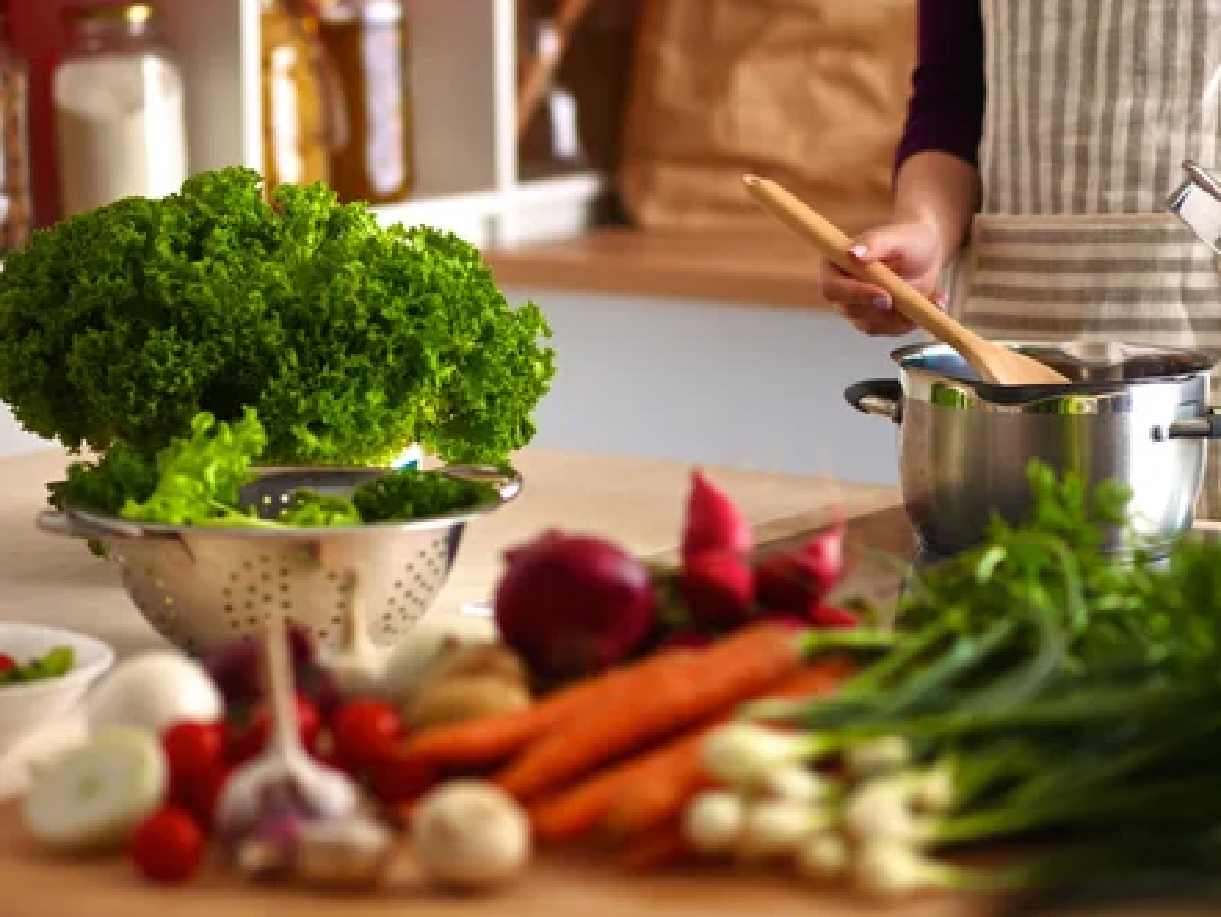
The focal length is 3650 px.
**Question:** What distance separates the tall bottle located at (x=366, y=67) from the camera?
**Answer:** 3.85 m.

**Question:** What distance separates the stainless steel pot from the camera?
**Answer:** 2.16 m.

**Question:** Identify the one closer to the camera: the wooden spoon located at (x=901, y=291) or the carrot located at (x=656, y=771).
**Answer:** The carrot.

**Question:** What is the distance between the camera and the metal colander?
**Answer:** 2.01 m.

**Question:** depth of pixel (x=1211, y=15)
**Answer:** 2.83 m.

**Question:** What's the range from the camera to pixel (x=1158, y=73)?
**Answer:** 2.86 m.

